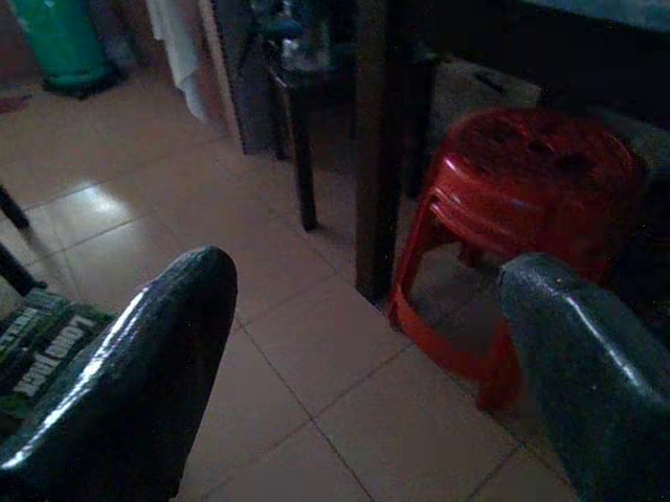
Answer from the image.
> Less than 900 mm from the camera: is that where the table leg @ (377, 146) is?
Yes.
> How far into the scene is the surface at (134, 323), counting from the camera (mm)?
About 66 mm.
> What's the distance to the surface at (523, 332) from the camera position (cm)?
8.9 cm, roughly.
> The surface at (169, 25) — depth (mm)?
It's about 1241 mm away.
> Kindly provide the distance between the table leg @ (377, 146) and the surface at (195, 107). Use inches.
Somewhere around 36.9 in.
